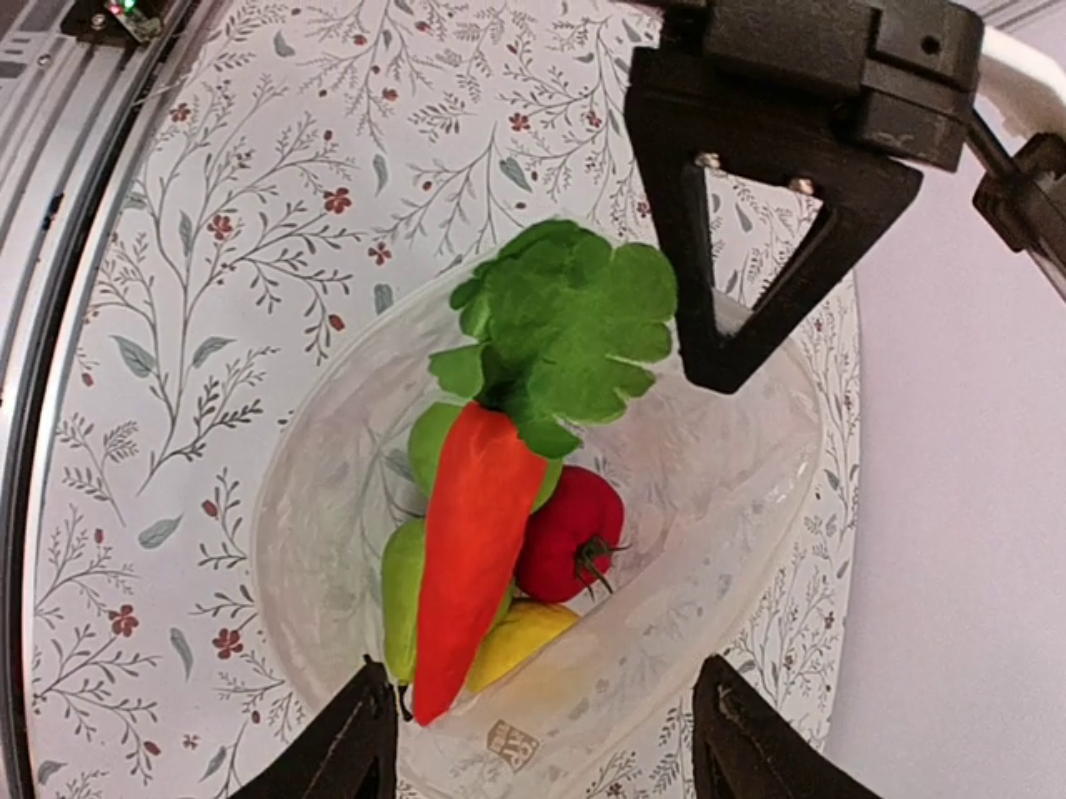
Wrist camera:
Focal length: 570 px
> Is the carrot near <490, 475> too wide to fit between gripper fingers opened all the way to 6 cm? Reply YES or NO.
NO
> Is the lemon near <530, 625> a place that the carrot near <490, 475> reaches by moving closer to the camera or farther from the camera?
Farther
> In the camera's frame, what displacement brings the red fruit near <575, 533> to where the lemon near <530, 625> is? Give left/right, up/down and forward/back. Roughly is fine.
Left by 3 cm / down by 5 cm / back by 1 cm
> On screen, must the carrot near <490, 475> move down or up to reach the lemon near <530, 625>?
Down
